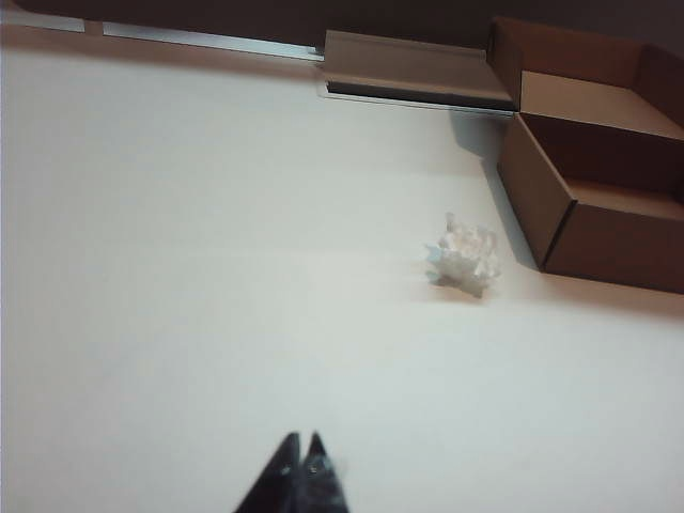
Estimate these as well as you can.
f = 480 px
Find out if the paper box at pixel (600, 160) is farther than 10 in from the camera Yes.
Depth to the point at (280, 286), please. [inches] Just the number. 12.5
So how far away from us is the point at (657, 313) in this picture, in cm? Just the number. 35.4
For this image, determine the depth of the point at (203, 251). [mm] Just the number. 334
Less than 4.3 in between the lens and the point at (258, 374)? No.
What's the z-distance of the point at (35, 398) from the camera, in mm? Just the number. 229
